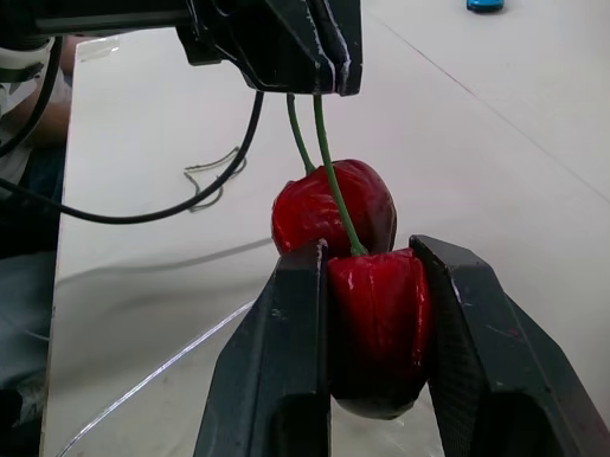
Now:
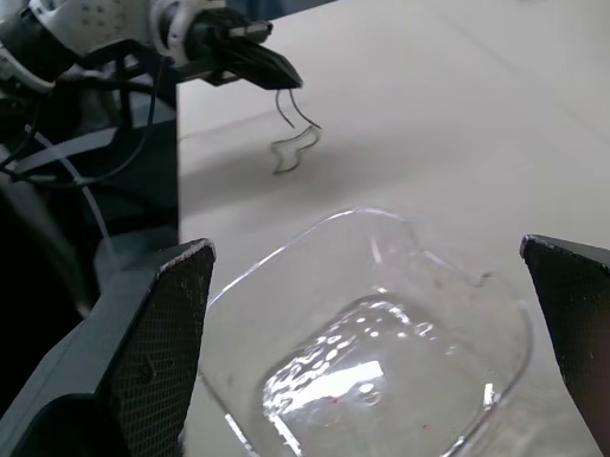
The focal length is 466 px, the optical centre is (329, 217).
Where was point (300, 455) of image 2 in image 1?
out of view
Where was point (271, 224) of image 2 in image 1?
[181, 280]
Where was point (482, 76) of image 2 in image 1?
[438, 97]
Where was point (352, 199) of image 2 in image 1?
hidden
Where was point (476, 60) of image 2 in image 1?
[430, 79]
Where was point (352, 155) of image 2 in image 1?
hidden
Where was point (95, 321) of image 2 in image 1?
on the gripper
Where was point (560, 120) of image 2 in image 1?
[532, 153]
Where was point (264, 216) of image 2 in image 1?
[172, 268]
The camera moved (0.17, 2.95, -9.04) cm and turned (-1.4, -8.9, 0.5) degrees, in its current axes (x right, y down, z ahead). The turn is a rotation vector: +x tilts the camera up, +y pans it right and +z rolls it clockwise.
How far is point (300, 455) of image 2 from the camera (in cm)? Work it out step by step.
Same point in image 1: out of view, so can't triangulate
Estimated depth ≈ 27.1 cm
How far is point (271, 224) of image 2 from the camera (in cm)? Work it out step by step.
Same point in image 1: (181, 280)
Lens distortion: small
Without the rotation = (181, 280) rotated by (1.4, 8.9, -0.5) degrees = (258, 267)
Disparity in y = 267 − 224 = 43 px
Pixels from centre = 267 − 217 = 50 px
Depth = (focal length × move down − pixels from centre × move ahead) ÷ disparity = (466 × 2.95 − 50 × (-9.04)) ÷ 43 = (1374.7 − (-452)) ÷ 43 = 1826.7 ÷ 43 = 42.5 cm
